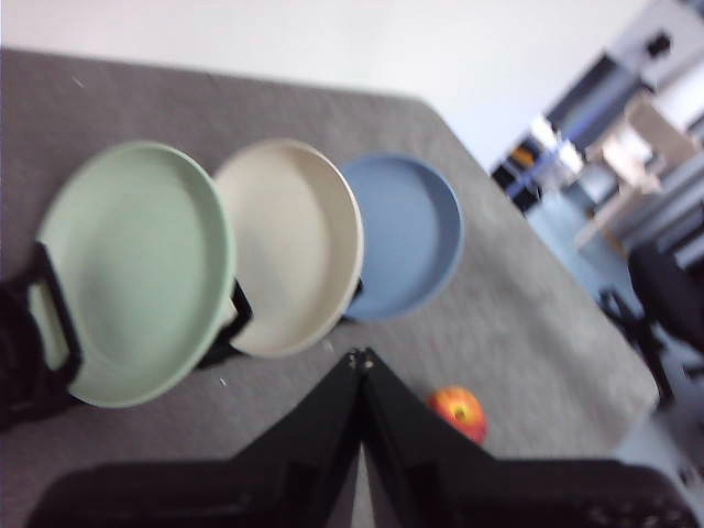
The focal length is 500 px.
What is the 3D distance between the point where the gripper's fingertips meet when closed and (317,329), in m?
0.293

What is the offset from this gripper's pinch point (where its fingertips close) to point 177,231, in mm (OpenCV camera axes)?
(-139, -52, 250)

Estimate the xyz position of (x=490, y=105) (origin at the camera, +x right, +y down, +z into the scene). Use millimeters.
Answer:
(318, -392, 1229)

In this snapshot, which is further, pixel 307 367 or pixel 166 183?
pixel 307 367

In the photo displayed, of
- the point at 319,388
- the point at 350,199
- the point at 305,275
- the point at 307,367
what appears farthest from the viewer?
the point at 307,367

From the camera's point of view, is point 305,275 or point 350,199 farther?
point 305,275

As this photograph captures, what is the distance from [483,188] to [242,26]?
0.529m

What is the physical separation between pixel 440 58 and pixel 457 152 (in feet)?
0.615

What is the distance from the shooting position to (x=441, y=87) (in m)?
1.089

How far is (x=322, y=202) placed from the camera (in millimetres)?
446

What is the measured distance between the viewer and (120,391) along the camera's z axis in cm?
36.2

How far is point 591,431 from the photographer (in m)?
0.700

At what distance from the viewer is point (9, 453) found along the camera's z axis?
1.186ft

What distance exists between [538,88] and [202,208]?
3.721 ft

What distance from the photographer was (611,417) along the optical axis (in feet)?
2.429

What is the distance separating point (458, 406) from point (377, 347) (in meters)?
0.124

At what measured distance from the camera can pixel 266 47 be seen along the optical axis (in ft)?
2.583

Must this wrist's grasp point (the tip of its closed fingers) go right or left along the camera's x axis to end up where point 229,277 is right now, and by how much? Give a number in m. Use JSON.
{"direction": "left", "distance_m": 0.090}

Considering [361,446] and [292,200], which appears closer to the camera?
[361,446]

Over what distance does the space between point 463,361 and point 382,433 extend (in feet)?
1.942

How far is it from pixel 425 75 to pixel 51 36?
0.671m

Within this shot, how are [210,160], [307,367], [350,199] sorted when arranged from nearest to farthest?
[350,199] → [307,367] → [210,160]

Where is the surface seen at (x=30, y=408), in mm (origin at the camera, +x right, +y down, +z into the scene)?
(-245, 107, 373)

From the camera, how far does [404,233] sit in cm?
57.4

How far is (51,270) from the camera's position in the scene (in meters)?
0.394

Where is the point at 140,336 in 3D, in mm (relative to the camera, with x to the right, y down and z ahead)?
(-166, 54, 380)

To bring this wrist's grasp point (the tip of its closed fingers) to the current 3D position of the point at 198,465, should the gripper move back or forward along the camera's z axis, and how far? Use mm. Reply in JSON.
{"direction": "back", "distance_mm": 75}
